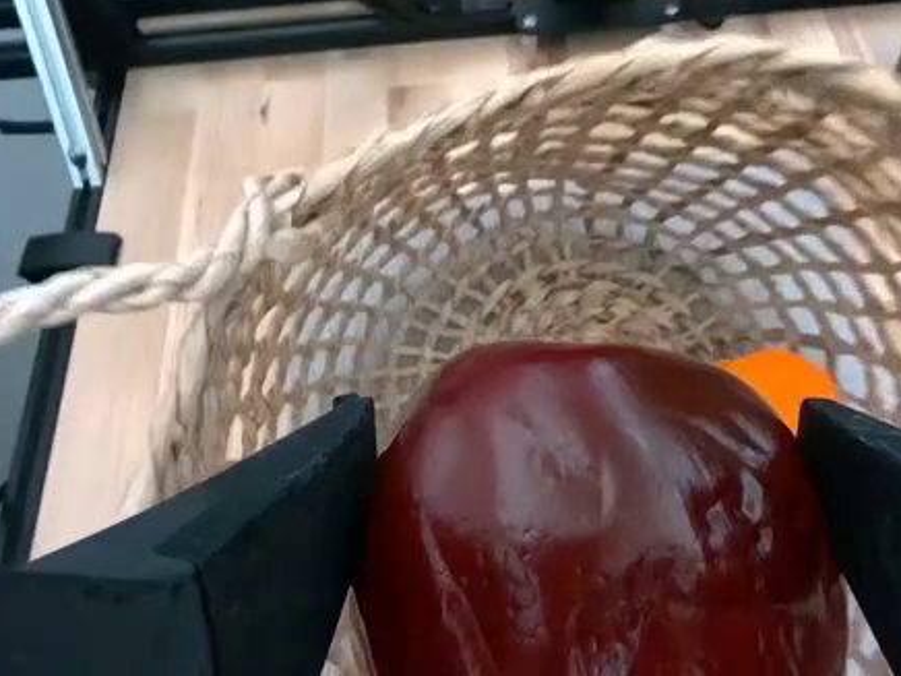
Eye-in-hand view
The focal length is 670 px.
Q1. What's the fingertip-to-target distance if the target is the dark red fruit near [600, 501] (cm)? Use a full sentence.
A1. The gap from the gripper tips to the dark red fruit near [600, 501] is around 2.5 cm.

